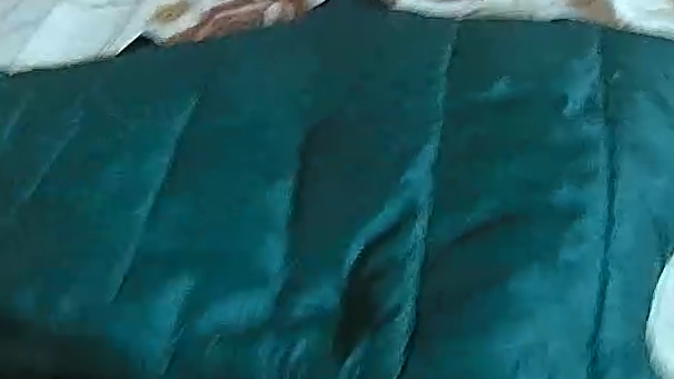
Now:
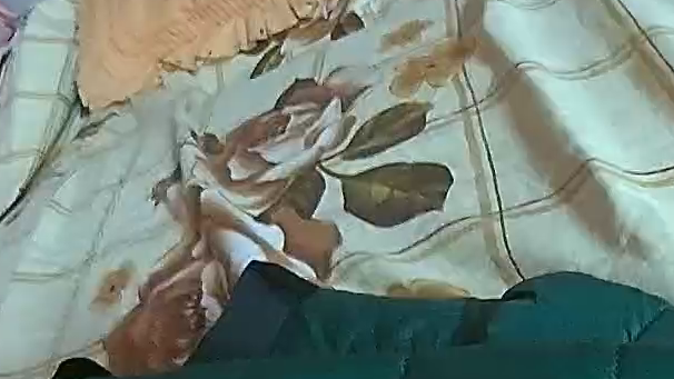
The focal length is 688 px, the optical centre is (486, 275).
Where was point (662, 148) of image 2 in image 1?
[651, 0]
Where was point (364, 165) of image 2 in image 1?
out of view
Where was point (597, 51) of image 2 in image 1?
out of view
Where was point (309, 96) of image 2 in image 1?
out of view
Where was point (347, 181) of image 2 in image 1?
out of view
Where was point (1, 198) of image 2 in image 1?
out of view
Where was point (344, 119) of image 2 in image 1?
out of view
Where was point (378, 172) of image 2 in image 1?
out of view
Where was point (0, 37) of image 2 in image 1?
out of view
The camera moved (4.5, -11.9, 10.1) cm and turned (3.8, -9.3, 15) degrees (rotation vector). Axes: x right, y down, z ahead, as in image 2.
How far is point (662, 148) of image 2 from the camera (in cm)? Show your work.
In image 1: (651, 0)
Lens distortion: too large to triangulate
Estimated depth ≈ 28.5 cm
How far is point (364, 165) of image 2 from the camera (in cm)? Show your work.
In image 1: out of view, so can't triangulate
Estimated depth ≈ 37.7 cm
